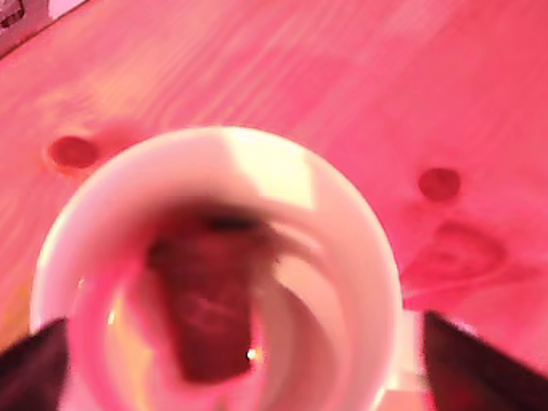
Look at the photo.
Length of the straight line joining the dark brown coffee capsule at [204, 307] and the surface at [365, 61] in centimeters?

11.7

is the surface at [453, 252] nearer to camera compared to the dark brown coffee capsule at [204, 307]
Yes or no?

no

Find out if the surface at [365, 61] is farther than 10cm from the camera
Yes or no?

yes

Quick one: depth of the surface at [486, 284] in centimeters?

25.7

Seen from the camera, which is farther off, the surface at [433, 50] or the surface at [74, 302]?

surface at [433, 50]

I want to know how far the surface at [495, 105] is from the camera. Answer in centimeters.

27.9

